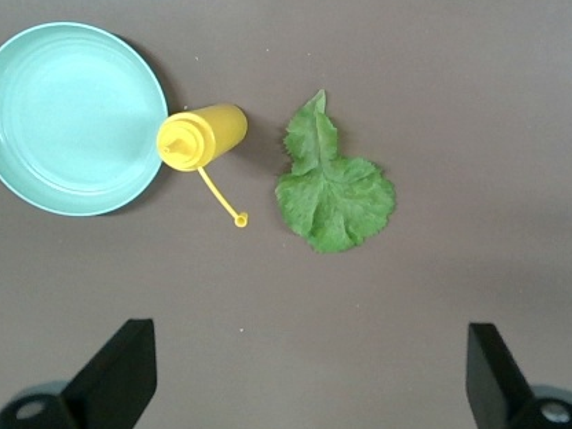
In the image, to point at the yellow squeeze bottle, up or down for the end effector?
up
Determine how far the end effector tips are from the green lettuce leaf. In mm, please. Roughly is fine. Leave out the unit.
398
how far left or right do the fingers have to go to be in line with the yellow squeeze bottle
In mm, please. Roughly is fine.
109 left
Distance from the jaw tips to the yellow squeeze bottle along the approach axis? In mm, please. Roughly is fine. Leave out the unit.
255
